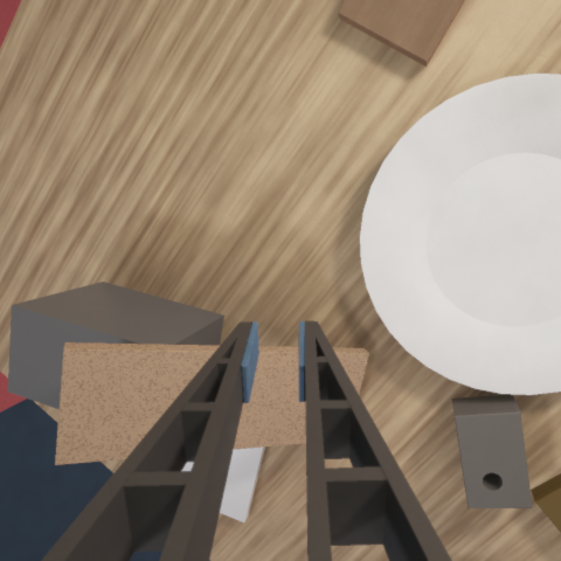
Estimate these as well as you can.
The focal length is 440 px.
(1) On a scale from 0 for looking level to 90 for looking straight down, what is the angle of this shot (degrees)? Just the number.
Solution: 69
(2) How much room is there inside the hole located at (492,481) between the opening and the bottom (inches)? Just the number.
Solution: 0.5
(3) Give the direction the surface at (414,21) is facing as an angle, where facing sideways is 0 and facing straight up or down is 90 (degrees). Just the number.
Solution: 90
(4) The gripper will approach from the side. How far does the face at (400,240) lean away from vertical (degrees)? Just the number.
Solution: 75
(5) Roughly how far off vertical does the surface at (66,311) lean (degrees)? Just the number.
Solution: 0
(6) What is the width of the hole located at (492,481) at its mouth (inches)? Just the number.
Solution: 0.4
